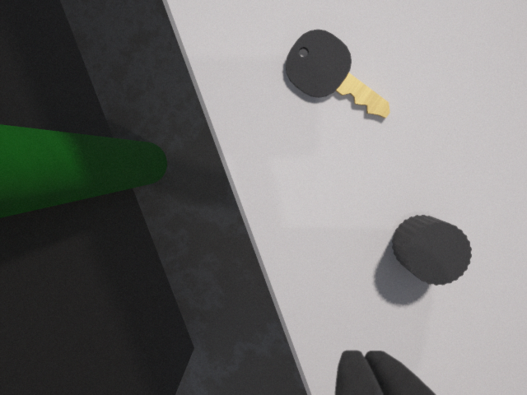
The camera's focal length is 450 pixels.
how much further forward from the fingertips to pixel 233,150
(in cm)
I'd say 9.1cm.

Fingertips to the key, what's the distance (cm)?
Around 11.6cm to the key.

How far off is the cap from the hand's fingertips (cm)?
7.1cm, roughly.

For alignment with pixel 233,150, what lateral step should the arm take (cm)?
Just about 3.9cm to the left.

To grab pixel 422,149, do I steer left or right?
Should be right.

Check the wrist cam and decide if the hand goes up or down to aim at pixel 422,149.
Up, as the camera sees it.

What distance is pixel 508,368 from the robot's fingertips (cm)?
Looks like 11.9cm.

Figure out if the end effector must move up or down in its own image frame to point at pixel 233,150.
Nudge it up.

